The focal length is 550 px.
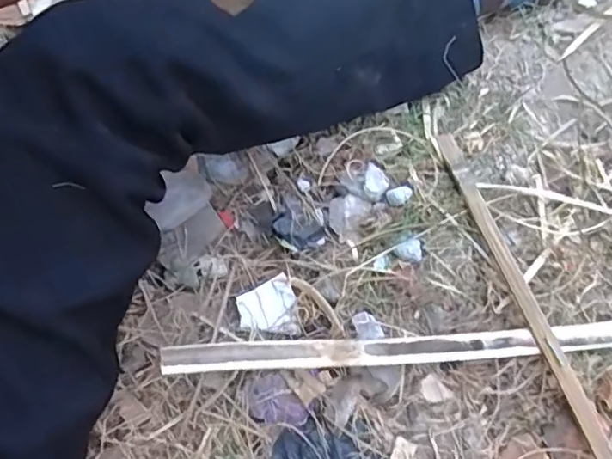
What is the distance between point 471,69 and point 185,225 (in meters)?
0.297

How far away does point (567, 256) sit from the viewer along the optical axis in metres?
0.466

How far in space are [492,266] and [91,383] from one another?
12.70 inches

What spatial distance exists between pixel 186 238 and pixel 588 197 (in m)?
0.355

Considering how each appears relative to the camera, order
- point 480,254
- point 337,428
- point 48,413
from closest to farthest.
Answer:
1. point 48,413
2. point 337,428
3. point 480,254

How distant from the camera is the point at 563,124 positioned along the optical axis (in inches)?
20.26

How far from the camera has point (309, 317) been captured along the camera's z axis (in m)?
0.459

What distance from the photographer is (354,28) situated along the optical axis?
1.461 ft

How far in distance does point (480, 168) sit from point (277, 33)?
217mm

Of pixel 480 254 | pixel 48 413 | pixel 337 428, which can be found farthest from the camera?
pixel 480 254

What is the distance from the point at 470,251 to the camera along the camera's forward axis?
1.534 feet

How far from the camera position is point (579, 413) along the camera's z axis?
0.403 m

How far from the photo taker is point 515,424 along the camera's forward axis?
0.424m

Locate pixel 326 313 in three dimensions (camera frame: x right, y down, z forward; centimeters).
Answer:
(1.7, 6.9, 45.7)

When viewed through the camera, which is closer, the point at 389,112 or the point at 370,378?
the point at 370,378

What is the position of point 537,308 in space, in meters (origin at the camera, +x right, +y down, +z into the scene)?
(0.184, 0.062, 0.437)

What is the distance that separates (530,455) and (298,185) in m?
0.284

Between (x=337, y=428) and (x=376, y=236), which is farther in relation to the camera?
(x=376, y=236)

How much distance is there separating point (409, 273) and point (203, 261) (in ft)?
0.584

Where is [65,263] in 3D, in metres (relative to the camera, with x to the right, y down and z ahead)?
(-0.151, 0.021, 0.346)

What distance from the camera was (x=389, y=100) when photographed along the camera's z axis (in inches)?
19.75

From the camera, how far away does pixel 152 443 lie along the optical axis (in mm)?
443
